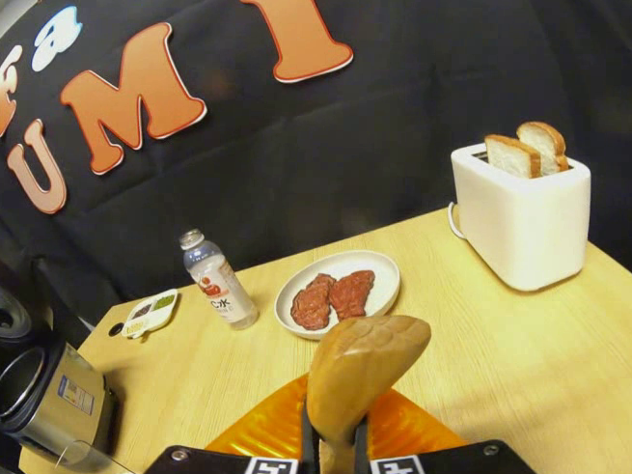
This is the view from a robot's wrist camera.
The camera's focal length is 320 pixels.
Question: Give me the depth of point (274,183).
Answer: Roughly 0.628 m

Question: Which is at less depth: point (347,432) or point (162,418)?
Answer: Point (347,432)

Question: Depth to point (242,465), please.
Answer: Roughly 0.062 m

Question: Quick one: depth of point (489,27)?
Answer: Roughly 0.415 m

